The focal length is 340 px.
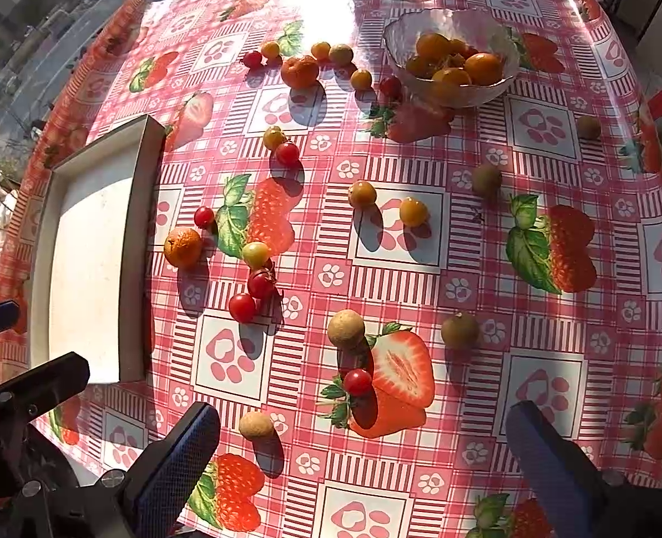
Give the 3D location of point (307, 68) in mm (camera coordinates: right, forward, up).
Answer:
(-27, 293, 197)

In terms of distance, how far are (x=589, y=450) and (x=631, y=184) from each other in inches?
9.33

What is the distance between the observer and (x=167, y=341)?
28.6 centimetres

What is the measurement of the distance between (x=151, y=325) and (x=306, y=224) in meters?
0.177

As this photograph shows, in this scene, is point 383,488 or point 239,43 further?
point 239,43

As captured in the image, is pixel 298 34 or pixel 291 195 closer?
pixel 291 195

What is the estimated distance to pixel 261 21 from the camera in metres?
0.375

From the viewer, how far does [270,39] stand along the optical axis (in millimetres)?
358

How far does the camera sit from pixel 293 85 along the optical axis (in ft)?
1.012

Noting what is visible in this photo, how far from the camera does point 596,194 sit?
0.751ft

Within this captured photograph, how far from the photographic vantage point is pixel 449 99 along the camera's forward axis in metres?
0.253

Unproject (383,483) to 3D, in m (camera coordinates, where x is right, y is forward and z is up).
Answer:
(0.037, 0.218, -0.160)

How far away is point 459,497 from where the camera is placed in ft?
0.662

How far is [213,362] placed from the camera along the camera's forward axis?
0.885 ft

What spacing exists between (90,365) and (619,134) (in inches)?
23.69

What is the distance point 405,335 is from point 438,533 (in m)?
0.163

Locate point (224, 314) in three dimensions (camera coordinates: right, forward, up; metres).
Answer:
(-0.091, 0.277, -0.037)

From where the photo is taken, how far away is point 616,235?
215 millimetres

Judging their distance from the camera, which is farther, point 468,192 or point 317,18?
point 317,18

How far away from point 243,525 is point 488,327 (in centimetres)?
26.3

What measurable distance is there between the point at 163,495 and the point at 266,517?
0.217m

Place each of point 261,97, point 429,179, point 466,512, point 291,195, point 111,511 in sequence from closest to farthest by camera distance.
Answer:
point 111,511 → point 466,512 → point 429,179 → point 291,195 → point 261,97

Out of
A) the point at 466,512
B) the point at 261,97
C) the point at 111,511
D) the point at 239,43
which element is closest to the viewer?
the point at 111,511
